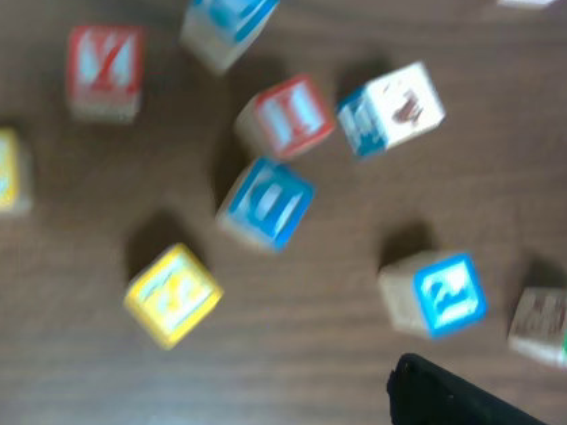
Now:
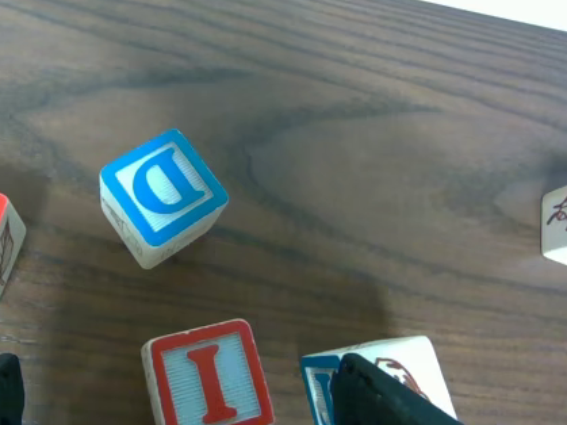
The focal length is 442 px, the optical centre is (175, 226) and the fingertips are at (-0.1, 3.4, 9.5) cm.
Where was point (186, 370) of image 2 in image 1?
[275, 111]
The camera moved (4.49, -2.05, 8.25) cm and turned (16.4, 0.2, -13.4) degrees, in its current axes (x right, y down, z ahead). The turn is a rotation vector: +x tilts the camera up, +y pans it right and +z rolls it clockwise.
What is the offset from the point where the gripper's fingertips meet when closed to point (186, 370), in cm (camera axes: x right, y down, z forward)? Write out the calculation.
In image 1: (275, 111)
Lens distortion: small
Without the rotation = (275, 111) rotated by (-16.4, -0.2, 13.4) degrees = (280, 264)
Parallax in y = 264 − 370 = -106 px
Pixels from centre = 264 − 226 = 38 px
Depth = (focal length × move down − pixels from centre × move ahead) / parallax = (442 × (-2.05) − 38 × 8.25) / (-106) = (-906.1 − 313.5) / (-106) = -1219.6 / (-106) = 11.5 cm
Right of the camera = (x − centre x) × depth / focal length = (186 − 175) × 11.5 / 442 = 0.3 cm
Down from the camera = (y − centre y) × depth / focal length = (370 − 226) × 11.5 / 442 = 3.7 cm
From the fingertips = (right, down, depth) − fingertips = (0.3, 3.7, 11.5) − (-0.1, 3.4, 9.5) = (0.4, 0.3, 2.0) cm
If I closed now, would that point be between the fingertips? no
